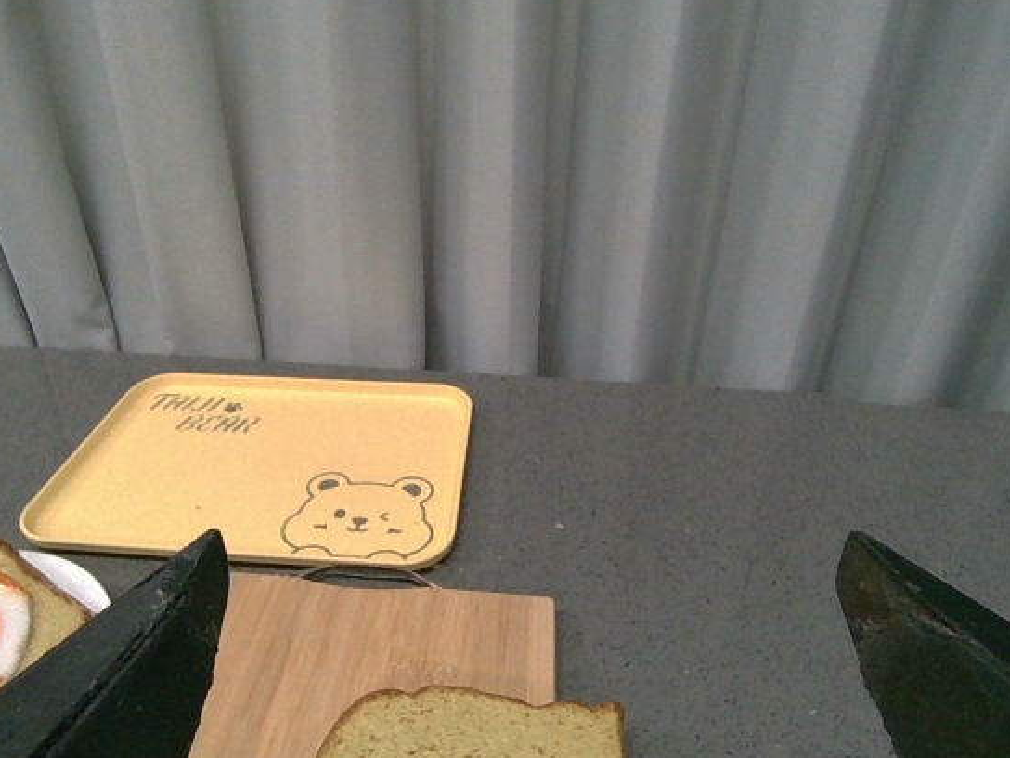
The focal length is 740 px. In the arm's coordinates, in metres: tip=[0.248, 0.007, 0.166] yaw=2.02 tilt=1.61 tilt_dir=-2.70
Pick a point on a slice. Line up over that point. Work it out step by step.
Slice: pixel (466, 755)
Going straight down, the gripper lands: below the image
Error right in the image: about -0.012 m
Error up in the image: about 0.149 m
Image right, in the arm's axes = (cos(yaw), sin(yaw)) = (cos(2.02), sin(2.02)) = (-0.434, 0.901)
Image up, in the arm's axes = (-sin(yaw), cos(yaw)) = (-0.901, -0.434)
Move = error right * image right + error up * image up = -0.012 * (-0.434, 0.901) + 0.149 * (-0.901, -0.434) = (-0.129, -0.075) m
New position = tip + move = (0.248, 0.007) + (-0.129, -0.075) = (0.119, -0.068) m
Length of the move = sqrt((-0.129)^2 + (-0.075)^2) = 0.149 m
Lined up before the move (within 0.02 m)? 0.149 >= 0.02, so no
